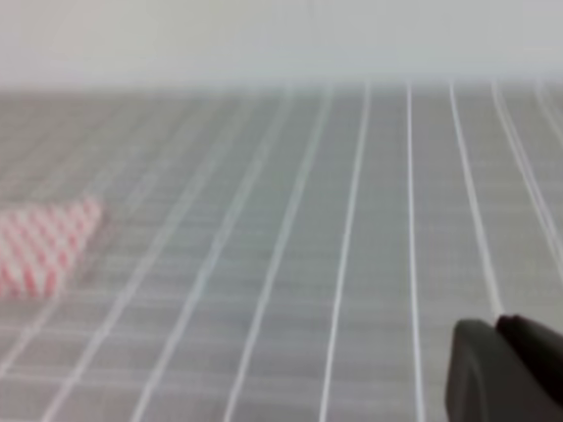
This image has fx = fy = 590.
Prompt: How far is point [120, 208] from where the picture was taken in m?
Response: approx. 0.502 m

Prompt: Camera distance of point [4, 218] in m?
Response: approx. 0.497 m

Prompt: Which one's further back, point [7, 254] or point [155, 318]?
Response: point [7, 254]

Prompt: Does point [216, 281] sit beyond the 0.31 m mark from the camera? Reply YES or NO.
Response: YES

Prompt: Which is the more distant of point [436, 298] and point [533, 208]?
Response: point [533, 208]

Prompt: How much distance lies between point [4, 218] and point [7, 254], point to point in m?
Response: approx. 0.060 m

